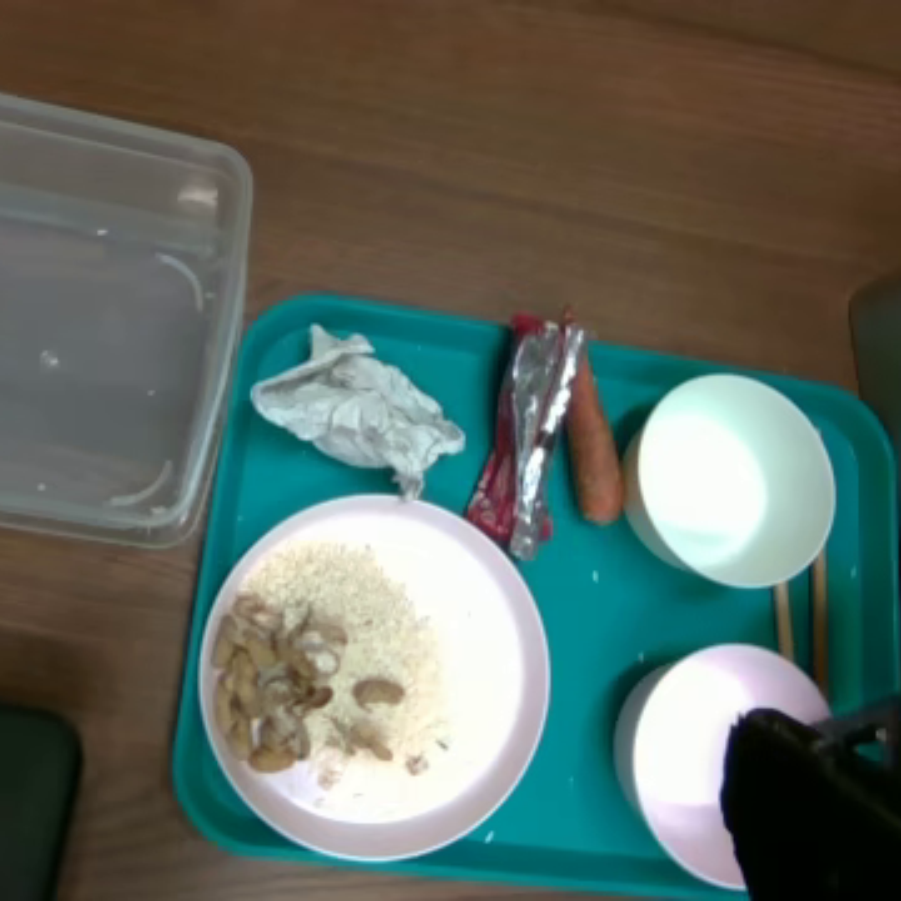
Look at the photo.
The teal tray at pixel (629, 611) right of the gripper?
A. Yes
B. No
A
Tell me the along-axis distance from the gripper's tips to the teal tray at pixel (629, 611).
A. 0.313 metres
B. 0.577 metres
A
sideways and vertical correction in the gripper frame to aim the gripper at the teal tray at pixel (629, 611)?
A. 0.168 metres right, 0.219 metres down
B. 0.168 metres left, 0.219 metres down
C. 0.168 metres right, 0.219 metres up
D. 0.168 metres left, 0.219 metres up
A
